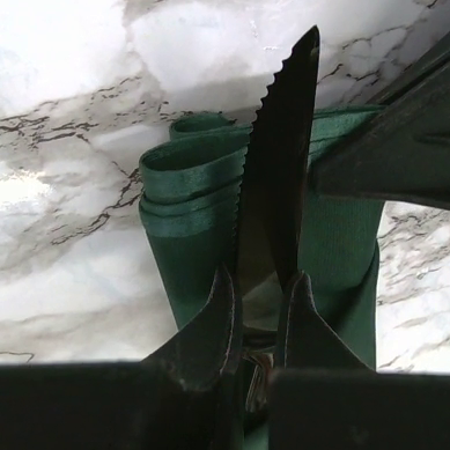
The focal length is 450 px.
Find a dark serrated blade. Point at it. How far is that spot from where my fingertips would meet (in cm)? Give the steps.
Where the fingertips would meet: at (270, 282), depth ~ 14.9 cm
Dark serrated blade: at (275, 170), depth ~ 12.1 cm
Ahead = object depth - fingertip depth = 12.1 - 14.9 = -2.8 cm
Right of the fingertips ~ 0.3 cm
Down from the fingertips ~ -3.3 cm
Distance = sqrt(ahead**2 + right**2 + down**2) = sqrt((-2.8)**2 + 0.3**2 + (-3.3)**2) = 4.3 cm
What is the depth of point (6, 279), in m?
0.155
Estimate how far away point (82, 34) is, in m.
0.127
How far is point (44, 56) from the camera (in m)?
0.126
